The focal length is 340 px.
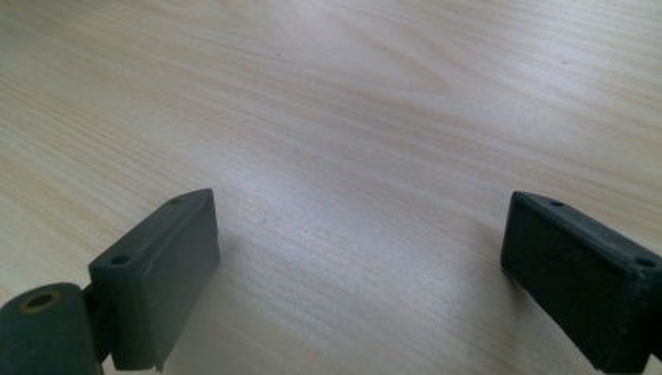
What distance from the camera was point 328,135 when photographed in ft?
0.399

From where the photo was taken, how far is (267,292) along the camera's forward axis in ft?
0.314

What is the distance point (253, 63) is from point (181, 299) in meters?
0.100

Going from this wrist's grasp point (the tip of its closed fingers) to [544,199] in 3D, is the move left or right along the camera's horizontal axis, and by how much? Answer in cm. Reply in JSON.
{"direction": "right", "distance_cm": 3.9}

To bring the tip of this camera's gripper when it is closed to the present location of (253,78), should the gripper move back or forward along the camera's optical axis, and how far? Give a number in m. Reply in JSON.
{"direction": "forward", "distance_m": 0.022}

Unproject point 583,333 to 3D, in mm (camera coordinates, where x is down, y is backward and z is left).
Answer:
(27, -61, -46)

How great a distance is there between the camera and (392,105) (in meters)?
0.128

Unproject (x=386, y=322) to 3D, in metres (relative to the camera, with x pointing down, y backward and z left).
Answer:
(0.037, -0.092, -0.015)

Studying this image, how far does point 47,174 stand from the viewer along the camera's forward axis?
4.48 inches

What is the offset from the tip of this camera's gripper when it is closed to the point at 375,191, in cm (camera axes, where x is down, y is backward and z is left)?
(-0.5, 0.1, -0.6)

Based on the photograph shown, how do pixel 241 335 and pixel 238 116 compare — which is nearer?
pixel 241 335

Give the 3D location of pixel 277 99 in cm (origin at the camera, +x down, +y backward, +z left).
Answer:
(-3.3, -12.9, 2.0)

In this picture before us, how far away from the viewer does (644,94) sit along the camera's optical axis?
131 millimetres

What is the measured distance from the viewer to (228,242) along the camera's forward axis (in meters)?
0.102

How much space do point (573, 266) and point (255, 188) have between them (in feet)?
0.283

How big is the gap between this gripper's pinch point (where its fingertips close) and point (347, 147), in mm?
22

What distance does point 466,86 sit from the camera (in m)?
0.133

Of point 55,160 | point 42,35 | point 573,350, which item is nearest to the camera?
point 573,350

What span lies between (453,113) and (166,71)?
0.376 ft

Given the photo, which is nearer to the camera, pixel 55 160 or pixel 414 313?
pixel 414 313

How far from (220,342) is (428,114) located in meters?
0.101

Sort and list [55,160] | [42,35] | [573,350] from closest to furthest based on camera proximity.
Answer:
[573,350] → [55,160] → [42,35]

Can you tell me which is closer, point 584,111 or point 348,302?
point 348,302

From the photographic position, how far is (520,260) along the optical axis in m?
0.079

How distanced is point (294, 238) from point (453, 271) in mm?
48

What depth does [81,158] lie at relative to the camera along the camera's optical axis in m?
0.117

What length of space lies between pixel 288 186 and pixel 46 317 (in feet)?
0.231
